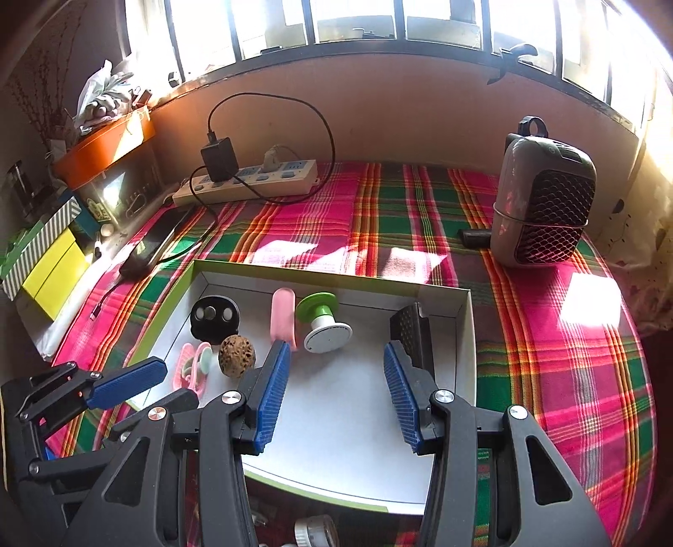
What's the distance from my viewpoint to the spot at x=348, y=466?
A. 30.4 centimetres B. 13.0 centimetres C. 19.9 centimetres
B

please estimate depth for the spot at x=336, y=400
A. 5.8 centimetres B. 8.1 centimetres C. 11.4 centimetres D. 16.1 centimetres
D

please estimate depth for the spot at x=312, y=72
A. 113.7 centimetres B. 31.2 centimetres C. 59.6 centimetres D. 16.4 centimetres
B

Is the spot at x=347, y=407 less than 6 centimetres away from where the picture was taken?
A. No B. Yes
A

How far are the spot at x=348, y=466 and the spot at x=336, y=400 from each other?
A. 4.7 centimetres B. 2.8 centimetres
A

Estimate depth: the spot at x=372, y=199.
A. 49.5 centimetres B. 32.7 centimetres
B

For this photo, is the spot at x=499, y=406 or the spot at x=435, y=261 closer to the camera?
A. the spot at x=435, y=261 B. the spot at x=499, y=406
B

